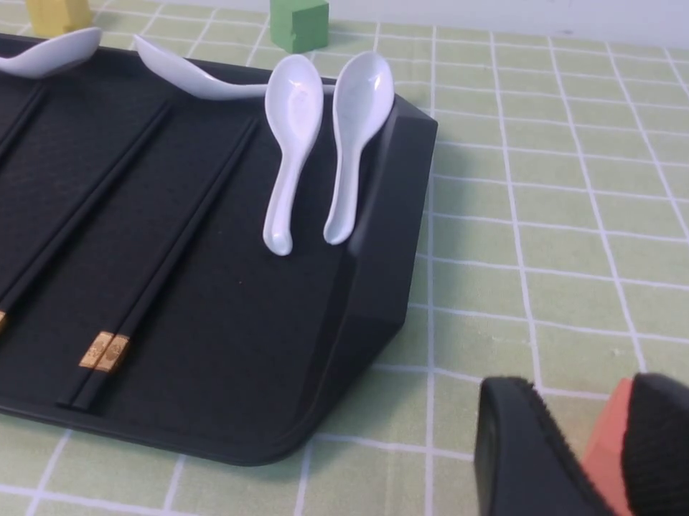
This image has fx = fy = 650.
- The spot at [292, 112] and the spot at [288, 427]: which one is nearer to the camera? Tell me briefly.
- The spot at [288, 427].
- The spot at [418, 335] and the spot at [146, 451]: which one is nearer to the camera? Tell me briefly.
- The spot at [146, 451].
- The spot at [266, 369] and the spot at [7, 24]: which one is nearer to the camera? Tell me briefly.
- The spot at [266, 369].
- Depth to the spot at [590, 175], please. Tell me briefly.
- Its depth is about 43.0 cm.
